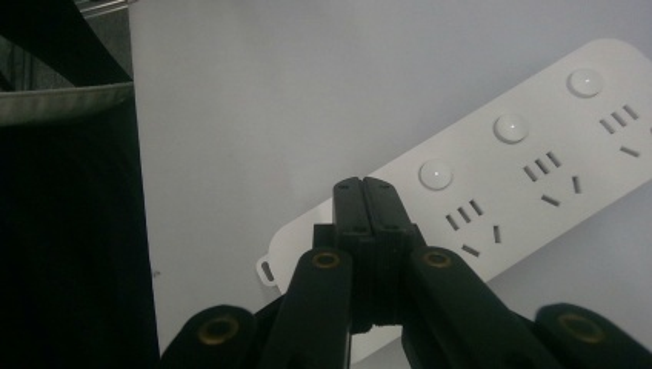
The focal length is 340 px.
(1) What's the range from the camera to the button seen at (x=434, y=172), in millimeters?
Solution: 157 millimeters
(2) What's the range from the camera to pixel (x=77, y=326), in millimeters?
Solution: 207 millimeters
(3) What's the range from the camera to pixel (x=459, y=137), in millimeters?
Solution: 162 millimeters
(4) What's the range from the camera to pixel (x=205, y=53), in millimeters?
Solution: 228 millimeters
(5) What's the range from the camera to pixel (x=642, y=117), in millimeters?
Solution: 154 millimeters
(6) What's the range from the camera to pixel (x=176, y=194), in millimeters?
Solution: 204 millimeters
